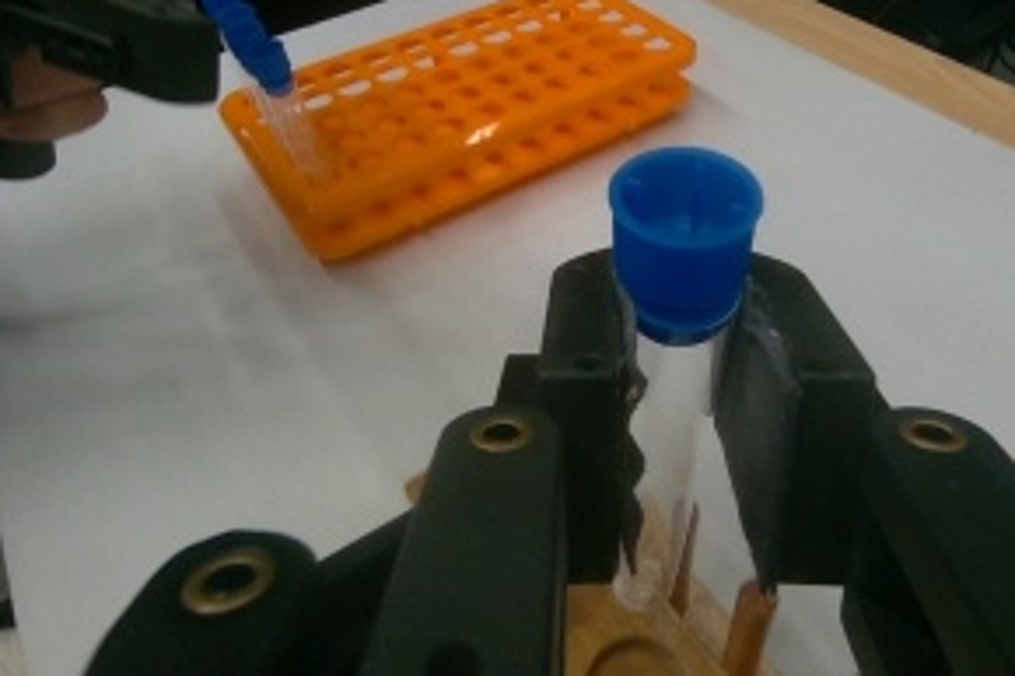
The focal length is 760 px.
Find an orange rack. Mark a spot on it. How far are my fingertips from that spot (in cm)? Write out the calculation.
Where the fingertips would meet: pixel (657, 320), depth ≈ 11.2 cm
Orange rack: pixel (470, 103), depth ≈ 39.7 cm
Ahead = object depth − fingertip depth = 39.7 − 11.2 = 28.5 cm
Right of the fingertips ≈ -7.5 cm
Down from the fingertips ≈ -9.6 cm
Total distance = √(ahead² + right² + down²) = √(28.5² + (-7.5)² + (-9.6)²) = 31.0 cm
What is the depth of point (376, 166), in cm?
36.1
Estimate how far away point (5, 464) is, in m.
0.306
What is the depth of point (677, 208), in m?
0.071
